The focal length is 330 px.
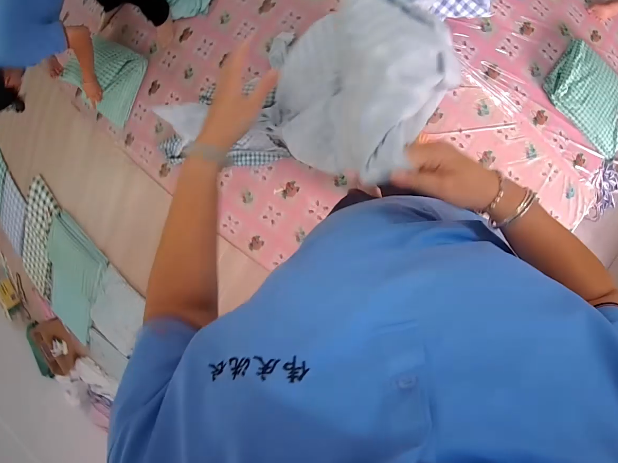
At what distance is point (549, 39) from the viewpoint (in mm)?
949

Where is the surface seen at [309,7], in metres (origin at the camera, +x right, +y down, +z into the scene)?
(-0.040, -0.930, 1.131)

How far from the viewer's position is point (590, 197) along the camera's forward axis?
109.6cm

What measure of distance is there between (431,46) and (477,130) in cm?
96.6

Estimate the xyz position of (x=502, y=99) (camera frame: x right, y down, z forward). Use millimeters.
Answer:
(775, -548, 1075)

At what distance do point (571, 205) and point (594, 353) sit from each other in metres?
1.427

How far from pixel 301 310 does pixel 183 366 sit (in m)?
0.098

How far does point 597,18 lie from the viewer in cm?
84.0

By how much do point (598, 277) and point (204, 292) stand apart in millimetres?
446

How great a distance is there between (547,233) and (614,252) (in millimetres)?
1979

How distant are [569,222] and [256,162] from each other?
1.465m

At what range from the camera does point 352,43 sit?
378 mm

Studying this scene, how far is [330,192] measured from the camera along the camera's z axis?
133.6cm

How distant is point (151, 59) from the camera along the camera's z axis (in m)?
1.326

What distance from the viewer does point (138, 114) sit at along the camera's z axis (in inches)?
55.69

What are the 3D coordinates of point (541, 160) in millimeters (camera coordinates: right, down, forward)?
(979, -301, 1100)

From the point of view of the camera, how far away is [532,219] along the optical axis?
0.288 m

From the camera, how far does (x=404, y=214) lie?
39.0cm
